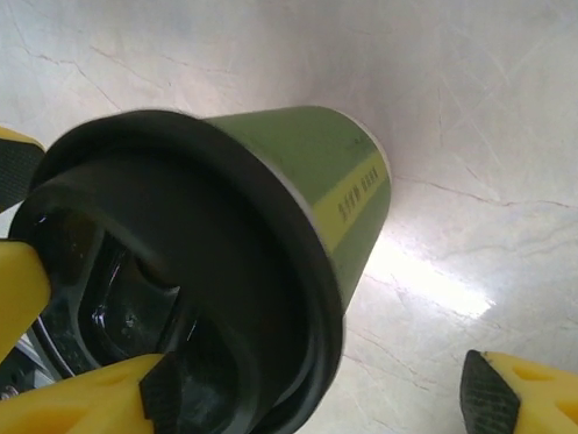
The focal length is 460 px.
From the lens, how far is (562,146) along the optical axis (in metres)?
0.16

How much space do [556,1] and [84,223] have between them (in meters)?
0.16

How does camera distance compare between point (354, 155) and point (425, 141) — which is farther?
point (425, 141)

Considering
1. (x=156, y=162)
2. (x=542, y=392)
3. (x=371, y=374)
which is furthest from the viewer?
(x=371, y=374)

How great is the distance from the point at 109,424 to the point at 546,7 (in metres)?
0.17

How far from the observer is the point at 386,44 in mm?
172

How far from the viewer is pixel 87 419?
0.07m

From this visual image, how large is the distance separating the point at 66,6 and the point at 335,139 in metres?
0.18

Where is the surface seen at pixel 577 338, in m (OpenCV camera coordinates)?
(0.116, 0.049, 0.178)

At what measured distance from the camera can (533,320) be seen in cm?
18.3

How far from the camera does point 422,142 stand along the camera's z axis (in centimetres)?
17.8

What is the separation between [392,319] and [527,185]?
0.282ft

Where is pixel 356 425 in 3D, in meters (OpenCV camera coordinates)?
(0.036, 0.112, 0.246)

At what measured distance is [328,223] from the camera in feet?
0.35

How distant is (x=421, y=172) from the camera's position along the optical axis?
0.18 m

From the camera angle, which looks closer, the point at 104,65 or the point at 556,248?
the point at 556,248

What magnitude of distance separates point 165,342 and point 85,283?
24 mm

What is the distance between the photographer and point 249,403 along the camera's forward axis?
0.09 m

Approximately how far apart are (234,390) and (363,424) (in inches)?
6.81

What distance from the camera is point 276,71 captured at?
0.20 m

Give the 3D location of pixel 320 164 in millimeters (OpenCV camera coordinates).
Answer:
(8, -14, 120)

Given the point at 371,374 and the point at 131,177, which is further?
the point at 371,374

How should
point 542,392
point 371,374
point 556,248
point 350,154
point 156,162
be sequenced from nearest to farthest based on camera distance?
point 542,392 → point 156,162 → point 350,154 → point 556,248 → point 371,374
